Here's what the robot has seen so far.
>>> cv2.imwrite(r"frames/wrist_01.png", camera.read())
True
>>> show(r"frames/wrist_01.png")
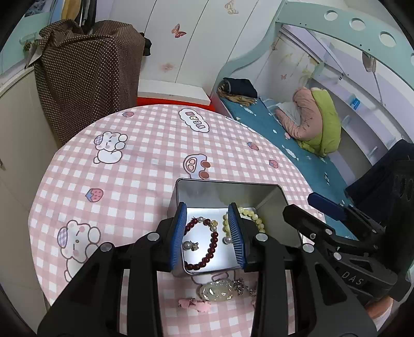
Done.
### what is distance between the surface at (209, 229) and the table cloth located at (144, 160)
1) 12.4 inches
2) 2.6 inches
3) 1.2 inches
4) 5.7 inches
4) 5.7 inches

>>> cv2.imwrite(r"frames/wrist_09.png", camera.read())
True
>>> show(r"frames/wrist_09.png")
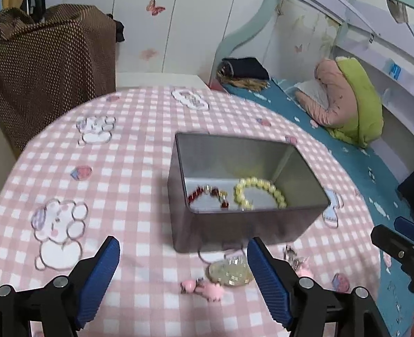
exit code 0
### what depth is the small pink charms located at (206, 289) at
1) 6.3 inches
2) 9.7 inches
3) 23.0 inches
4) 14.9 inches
1) 6.3 inches

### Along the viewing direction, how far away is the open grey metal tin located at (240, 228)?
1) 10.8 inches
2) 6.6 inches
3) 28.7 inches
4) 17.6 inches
2) 6.6 inches

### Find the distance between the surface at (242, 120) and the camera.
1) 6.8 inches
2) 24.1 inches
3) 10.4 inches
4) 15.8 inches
4) 15.8 inches

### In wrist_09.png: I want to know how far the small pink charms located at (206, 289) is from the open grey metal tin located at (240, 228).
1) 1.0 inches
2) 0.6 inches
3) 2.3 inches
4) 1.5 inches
3) 2.3 inches

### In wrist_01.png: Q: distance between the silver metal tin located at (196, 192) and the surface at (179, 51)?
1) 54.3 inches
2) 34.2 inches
1) 54.3 inches

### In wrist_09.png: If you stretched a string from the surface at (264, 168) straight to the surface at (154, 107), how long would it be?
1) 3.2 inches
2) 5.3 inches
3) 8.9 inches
3) 8.9 inches

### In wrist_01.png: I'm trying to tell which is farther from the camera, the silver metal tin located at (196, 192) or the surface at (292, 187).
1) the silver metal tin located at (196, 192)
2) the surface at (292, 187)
2) the surface at (292, 187)

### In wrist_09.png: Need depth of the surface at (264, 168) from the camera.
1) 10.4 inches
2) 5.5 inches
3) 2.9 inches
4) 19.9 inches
1) 10.4 inches

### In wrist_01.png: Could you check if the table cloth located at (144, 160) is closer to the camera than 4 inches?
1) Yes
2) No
2) No

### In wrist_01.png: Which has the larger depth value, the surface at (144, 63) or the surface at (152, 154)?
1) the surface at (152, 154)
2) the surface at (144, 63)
2) the surface at (144, 63)

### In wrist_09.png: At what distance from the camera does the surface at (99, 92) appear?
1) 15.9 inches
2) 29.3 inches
2) 29.3 inches

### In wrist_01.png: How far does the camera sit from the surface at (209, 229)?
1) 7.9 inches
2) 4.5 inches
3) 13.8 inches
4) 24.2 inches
1) 7.9 inches

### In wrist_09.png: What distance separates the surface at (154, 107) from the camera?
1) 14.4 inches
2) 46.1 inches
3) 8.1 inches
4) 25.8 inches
1) 14.4 inches

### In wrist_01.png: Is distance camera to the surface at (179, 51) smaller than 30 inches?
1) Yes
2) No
2) No

